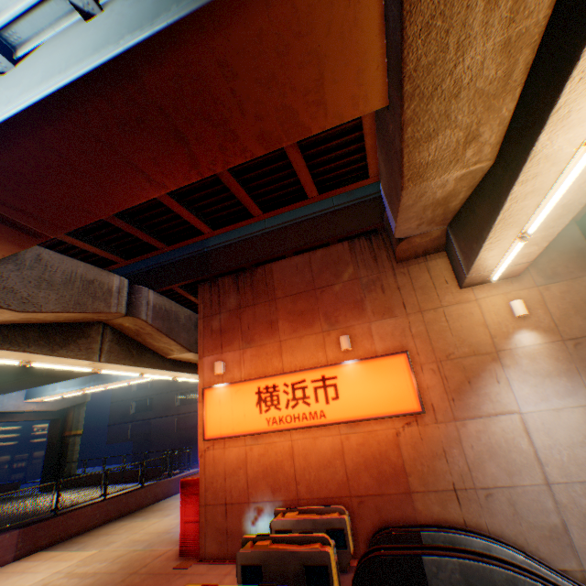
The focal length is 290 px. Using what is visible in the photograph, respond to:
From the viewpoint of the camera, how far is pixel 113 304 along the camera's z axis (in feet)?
34.1

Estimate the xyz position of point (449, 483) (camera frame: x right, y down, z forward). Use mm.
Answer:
(3823, 4675, 7176)

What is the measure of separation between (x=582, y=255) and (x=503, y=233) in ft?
13.7

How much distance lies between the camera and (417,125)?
13.0 ft

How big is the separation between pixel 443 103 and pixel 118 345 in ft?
42.4

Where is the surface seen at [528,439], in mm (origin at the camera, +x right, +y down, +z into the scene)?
(5598, 3468, 6957)

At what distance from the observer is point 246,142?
482 centimetres

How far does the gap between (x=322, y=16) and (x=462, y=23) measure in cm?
153

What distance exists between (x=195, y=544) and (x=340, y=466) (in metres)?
5.12

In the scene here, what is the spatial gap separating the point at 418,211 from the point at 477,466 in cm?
626

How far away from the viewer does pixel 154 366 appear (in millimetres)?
13344

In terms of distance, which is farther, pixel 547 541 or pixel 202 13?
pixel 547 541

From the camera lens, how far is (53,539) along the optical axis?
1155 centimetres

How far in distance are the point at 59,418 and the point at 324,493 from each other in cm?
3308

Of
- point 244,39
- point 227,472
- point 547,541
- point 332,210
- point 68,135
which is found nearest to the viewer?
point 244,39

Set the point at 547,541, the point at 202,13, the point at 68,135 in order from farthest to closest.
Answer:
the point at 547,541, the point at 68,135, the point at 202,13

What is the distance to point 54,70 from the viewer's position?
156 inches

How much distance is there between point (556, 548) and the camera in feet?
20.5

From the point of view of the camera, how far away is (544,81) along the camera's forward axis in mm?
3256

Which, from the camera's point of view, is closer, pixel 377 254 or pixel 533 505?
pixel 533 505

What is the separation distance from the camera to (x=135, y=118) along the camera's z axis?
13.9ft

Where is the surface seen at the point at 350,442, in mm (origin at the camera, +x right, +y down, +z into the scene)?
(1598, 4179, 8180)
